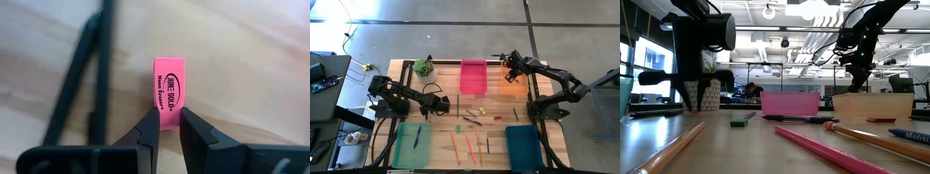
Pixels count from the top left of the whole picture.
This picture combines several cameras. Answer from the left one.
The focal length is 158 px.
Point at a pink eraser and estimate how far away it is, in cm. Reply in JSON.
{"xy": [168, 91], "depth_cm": 9.9}
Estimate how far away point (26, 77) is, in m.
0.107
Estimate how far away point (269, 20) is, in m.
0.125
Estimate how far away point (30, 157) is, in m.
0.034
